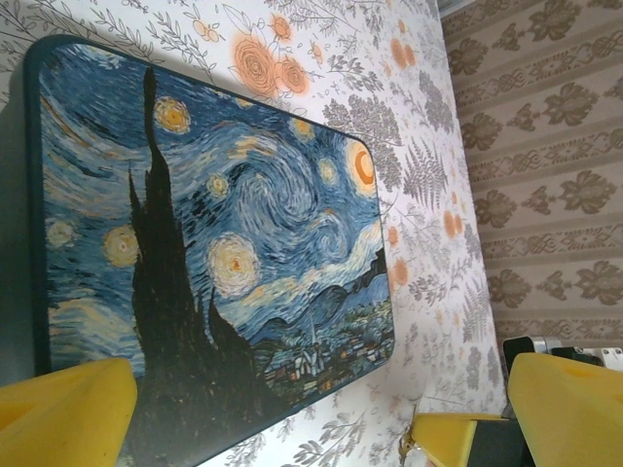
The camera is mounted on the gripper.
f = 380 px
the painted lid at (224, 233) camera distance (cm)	13.5
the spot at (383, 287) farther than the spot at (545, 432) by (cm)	13.6
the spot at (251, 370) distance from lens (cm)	13.6
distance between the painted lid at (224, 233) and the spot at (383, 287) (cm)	11.3
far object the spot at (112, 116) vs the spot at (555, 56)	spot at (555, 56)
